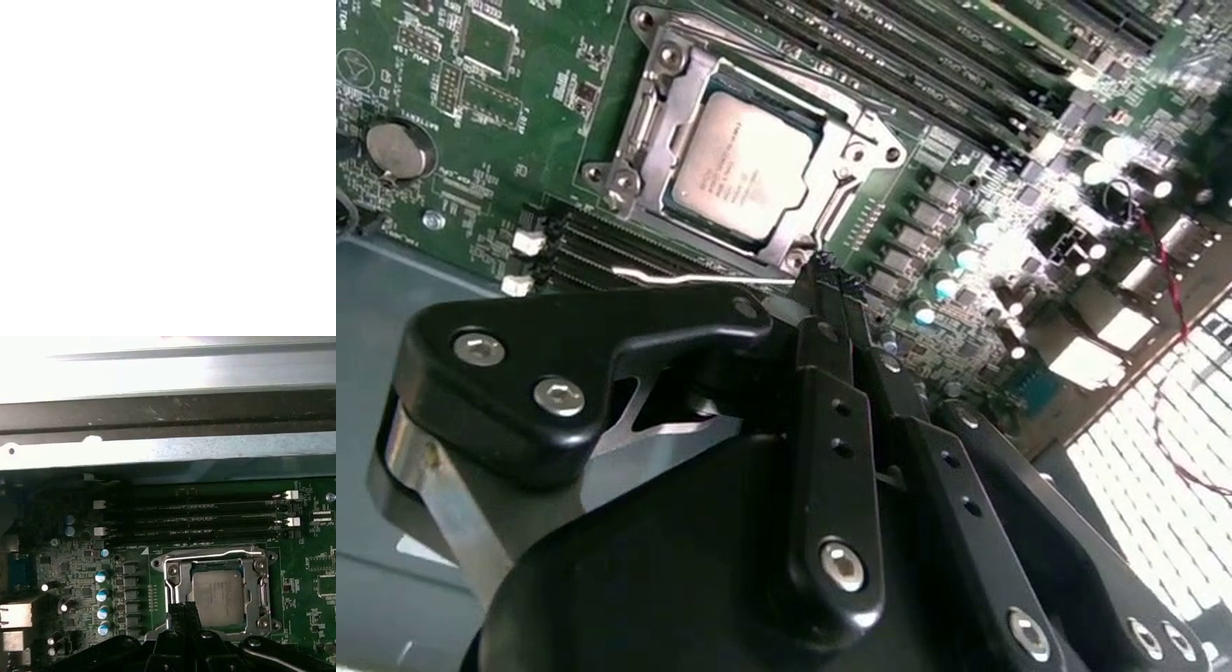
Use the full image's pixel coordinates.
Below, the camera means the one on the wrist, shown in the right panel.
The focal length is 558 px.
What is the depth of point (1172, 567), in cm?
16.6
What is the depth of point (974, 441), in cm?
10.9
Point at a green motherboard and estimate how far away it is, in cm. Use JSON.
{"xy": [503, 126], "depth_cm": 19.7}
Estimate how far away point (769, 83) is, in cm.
18.4
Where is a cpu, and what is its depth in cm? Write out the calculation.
Location: (744, 156)
Endpoints: (690, 145), (801, 196)
Size in the image = √((801 − 690)² + (196 − 145)²) = 122 px
Actual size ≈ 4.3 cm
Depth = focal length × actual size ÷ size in the image = 558 × 4.3 ÷ 122 = 19.7 cm
